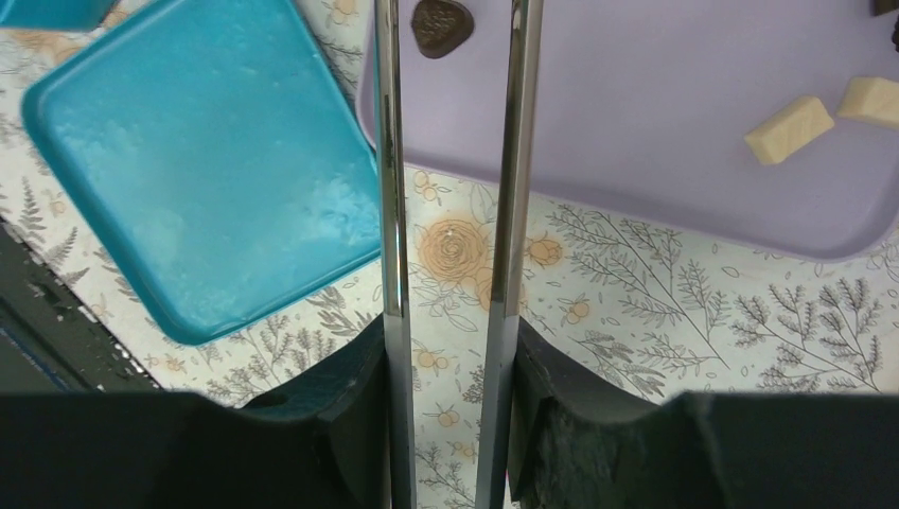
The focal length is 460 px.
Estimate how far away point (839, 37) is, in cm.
23.8
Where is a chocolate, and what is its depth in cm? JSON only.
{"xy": [435, 42], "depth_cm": 24.2}
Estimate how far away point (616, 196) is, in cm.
26.7
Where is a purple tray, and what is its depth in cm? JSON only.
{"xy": [669, 74], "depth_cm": 24.9}
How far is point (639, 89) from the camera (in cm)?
25.2
